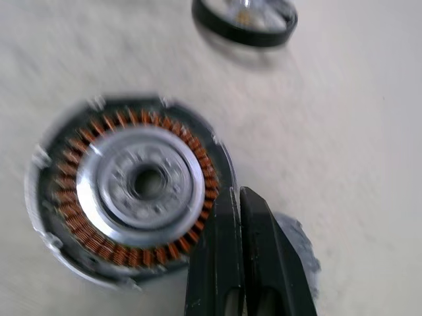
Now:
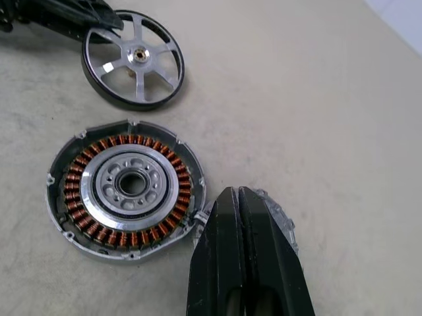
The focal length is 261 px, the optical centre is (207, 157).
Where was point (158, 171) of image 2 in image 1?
[182, 171]
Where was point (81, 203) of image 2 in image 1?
[75, 196]
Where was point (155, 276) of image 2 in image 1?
[149, 301]
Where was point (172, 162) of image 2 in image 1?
[200, 162]
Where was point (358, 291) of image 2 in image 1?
out of view
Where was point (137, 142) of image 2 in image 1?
[162, 125]
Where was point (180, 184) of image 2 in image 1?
[206, 193]
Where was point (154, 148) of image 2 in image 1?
[182, 138]
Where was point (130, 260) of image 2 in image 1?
[125, 287]
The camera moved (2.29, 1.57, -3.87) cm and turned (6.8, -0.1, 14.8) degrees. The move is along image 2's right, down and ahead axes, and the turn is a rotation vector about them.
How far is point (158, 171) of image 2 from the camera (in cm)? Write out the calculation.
Match in image 1: (182, 171)
Lens distortion: small
Without the rotation = (182, 171) rotated by (-6.8, 0.1, -14.8) degrees = (191, 208)
Shift in y = 208 - 171 = 37 px
Pixels from centre = 208 - 157 = 51 px
Depth = (focal length * move down - pixels from centre * move ahead) / shift = (261 * 1.57 - 51 * (-3.87)) / 37 = (409.77 - (-197.37)) / 37 = 607.14 / 37 = 16.4 cm
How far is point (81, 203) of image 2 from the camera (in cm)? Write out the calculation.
Match in image 1: (75, 196)
Lens distortion: small
Without the rotation = (75, 196) rotated by (-6.8, 0.1, -14.8) degrees = (90, 262)
Shift in y = 262 - 203 = 59 px
Pixels from centre = 262 - 157 = 105 px
Depth = (focal length * move down - pixels from centre * move ahead) / shift = (261 * 1.57 - 105 * (-3.87)) / 59 = (409.77 - (-406.35)) / 59 = 816.12 / 59 = 13.8 cm
